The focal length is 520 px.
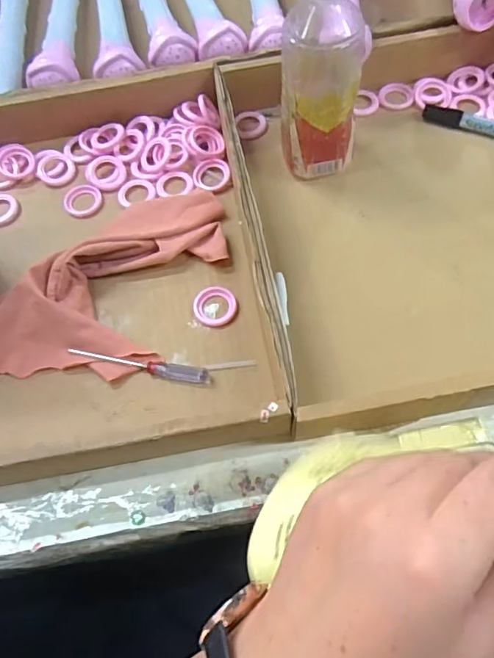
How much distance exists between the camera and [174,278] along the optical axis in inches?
18.62

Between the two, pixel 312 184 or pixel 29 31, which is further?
pixel 29 31

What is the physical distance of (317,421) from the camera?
356mm

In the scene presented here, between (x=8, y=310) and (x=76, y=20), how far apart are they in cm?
39.4

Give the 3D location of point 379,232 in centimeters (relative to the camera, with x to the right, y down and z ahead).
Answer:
(12.4, -9.0, 48.7)

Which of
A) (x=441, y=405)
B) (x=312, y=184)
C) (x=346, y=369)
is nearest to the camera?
(x=441, y=405)

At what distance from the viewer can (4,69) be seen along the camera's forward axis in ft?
1.910

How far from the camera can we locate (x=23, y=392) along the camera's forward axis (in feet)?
1.414

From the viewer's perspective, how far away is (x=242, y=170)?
1.520 feet

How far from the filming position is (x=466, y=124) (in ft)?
1.719

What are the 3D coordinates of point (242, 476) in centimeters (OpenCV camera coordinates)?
(-0.3, 11.3, 39.7)

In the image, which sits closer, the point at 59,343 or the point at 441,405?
the point at 441,405

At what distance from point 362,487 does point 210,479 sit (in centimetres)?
21.7

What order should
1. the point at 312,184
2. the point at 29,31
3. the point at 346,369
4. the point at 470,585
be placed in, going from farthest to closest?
the point at 29,31, the point at 312,184, the point at 346,369, the point at 470,585

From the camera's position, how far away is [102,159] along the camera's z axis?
1.722 ft

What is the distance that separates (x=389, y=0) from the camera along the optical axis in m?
0.631

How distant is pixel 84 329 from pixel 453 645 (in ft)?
1.146

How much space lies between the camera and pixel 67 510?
15.54 inches

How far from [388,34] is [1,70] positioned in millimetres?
422

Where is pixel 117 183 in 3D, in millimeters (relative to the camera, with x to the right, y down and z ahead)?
(-130, -146, 522)

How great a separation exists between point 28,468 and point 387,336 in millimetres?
299

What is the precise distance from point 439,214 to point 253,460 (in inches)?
11.24

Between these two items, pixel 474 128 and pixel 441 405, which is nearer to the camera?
pixel 441 405
